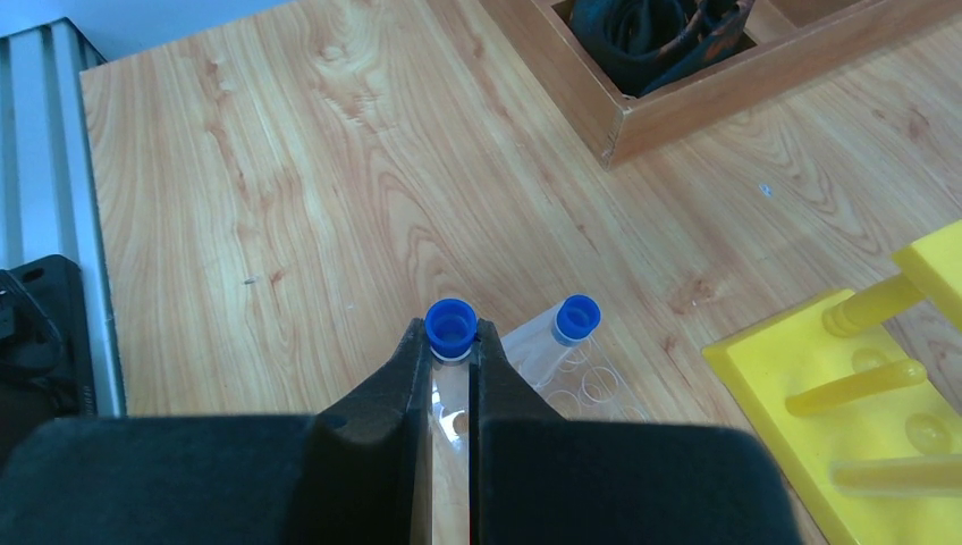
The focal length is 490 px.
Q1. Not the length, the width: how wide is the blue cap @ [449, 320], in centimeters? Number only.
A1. 1.3

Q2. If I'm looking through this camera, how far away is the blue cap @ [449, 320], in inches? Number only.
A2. 5.0

